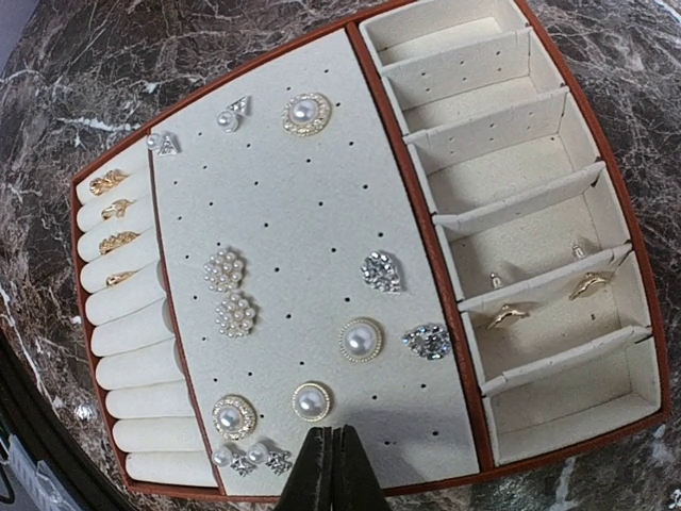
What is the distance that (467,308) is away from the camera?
3.61 inches

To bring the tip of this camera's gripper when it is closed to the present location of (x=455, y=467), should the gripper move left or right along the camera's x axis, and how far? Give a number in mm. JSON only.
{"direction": "right", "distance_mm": 35}

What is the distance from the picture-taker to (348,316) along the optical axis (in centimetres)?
10.1

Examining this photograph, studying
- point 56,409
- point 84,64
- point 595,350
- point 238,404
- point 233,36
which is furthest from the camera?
point 84,64

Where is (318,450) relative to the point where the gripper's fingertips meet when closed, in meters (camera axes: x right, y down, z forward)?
(-0.003, -0.005, -0.014)

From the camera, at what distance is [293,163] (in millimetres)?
111

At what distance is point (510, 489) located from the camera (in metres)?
0.100

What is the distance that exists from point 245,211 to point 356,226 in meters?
0.037

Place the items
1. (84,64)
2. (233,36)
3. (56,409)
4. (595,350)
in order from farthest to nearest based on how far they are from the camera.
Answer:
(84,64)
(56,409)
(233,36)
(595,350)

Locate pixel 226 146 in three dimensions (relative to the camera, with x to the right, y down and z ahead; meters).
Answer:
(-0.036, -0.038, 0.120)

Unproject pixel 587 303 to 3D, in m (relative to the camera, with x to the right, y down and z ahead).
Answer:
(0.082, 0.015, 0.096)

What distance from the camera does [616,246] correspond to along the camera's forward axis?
8.4 centimetres

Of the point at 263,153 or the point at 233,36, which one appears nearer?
the point at 263,153

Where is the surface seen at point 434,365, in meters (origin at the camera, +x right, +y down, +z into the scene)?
(0.028, 0.029, 0.092)

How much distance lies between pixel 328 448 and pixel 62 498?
9.95 inches

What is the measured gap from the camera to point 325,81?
0.110 metres

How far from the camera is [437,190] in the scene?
11.3 centimetres

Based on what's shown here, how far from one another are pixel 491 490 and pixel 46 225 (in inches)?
11.23

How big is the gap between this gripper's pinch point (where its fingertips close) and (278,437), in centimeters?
2.1

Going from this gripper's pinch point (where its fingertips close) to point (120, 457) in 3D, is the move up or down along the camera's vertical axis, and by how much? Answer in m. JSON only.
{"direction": "down", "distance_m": 0.040}

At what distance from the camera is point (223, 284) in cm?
11.4

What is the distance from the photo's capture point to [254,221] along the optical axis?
0.113 meters

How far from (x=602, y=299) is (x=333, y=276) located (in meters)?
0.087

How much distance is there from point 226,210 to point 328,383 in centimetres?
6.4

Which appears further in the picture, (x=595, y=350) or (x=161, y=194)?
(x=161, y=194)

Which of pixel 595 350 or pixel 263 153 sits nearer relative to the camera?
pixel 595 350
